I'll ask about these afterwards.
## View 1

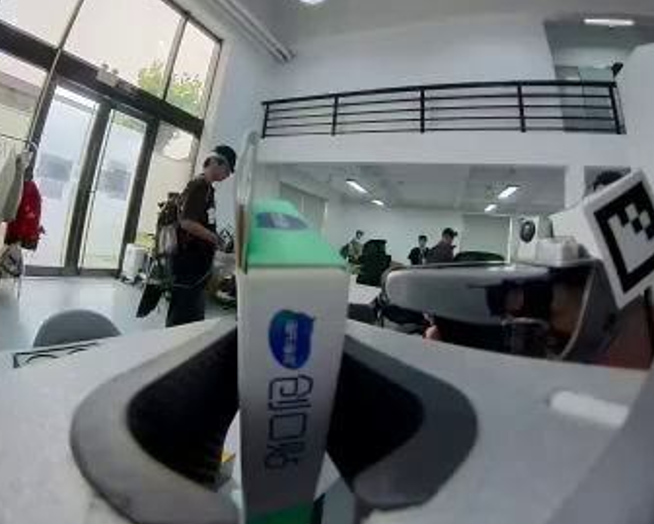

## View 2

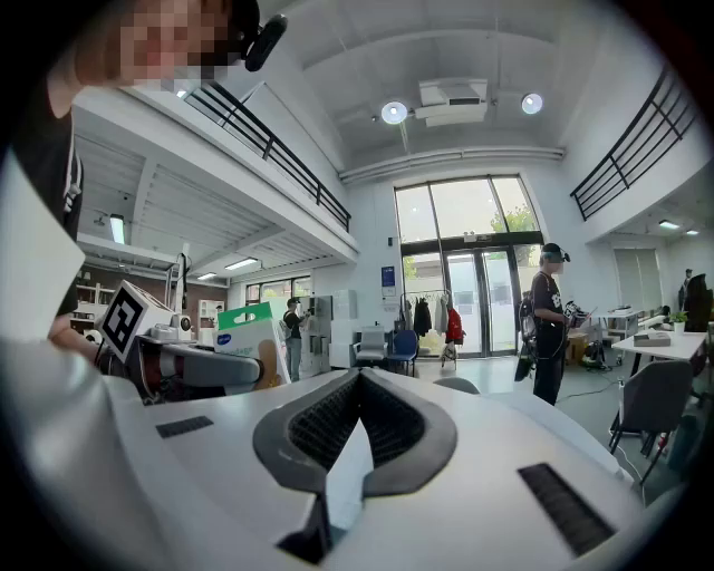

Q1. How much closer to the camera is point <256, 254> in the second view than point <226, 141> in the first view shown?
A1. 1.00 metres

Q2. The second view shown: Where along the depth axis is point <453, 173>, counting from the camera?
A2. 3.64 metres

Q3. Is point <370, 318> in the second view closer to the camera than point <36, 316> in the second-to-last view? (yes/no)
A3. no

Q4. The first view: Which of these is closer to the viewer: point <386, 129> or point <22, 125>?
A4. point <22, 125>

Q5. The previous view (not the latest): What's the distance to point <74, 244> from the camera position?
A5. 2.96 metres

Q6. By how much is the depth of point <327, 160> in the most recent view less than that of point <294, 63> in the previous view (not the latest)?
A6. 1.52 metres

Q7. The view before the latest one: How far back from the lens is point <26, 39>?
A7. 1.49 metres

